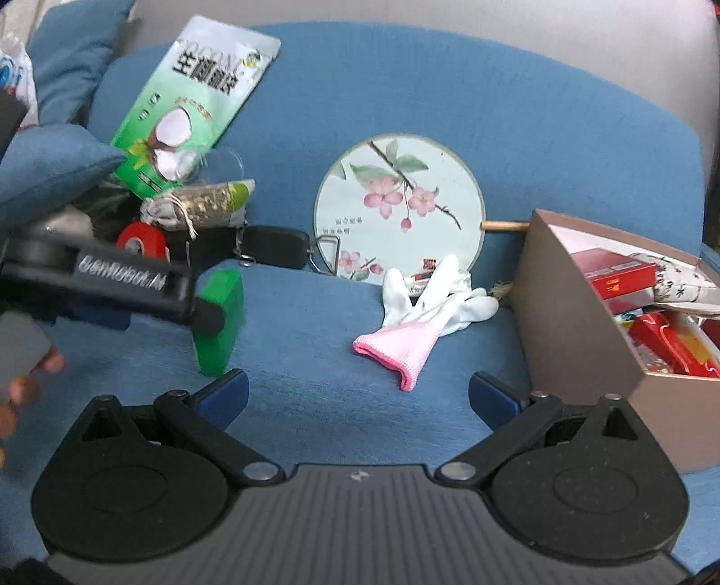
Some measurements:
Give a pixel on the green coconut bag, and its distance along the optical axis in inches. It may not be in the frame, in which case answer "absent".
[193, 103], 14.5 inches
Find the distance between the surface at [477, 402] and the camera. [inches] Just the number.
4.7
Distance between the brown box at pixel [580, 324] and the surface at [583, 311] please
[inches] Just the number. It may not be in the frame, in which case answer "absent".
0.4
